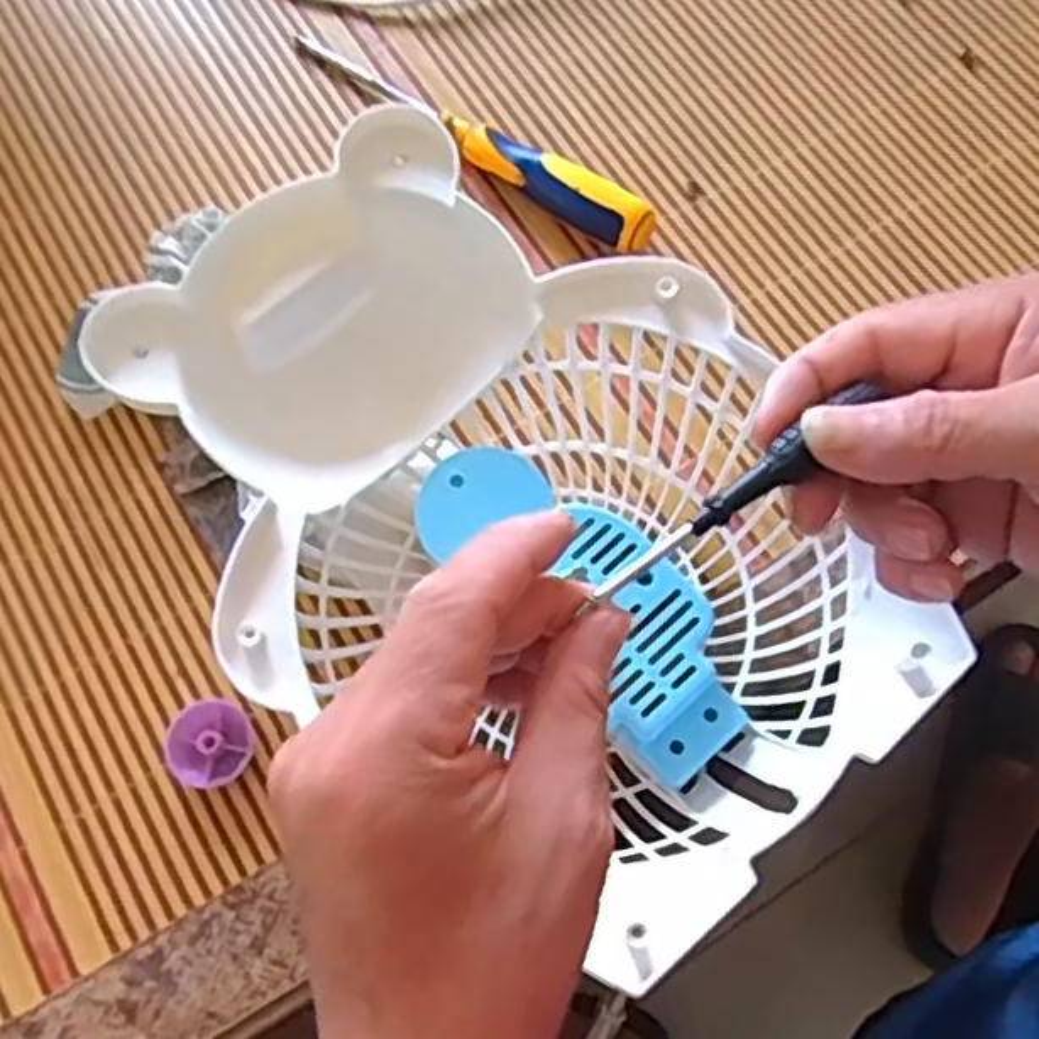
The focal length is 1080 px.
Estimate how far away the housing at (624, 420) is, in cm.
42.9
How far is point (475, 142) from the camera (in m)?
0.534
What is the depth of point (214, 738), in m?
0.439
